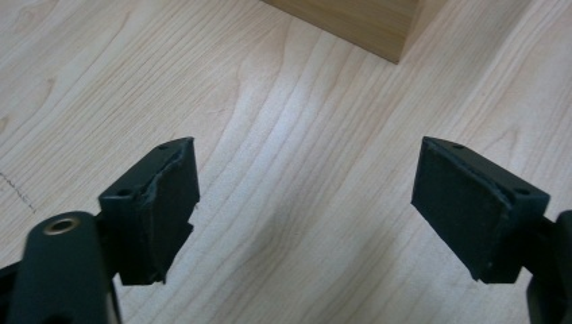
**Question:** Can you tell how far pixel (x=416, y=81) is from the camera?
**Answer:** 5.8in

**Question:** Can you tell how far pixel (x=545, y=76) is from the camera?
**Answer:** 5.5in

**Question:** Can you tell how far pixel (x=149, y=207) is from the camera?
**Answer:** 2.5in

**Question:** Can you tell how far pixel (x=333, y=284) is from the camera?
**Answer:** 4.6in

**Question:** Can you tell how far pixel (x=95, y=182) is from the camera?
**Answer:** 5.8in

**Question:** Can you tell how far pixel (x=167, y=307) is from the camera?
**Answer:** 4.7in

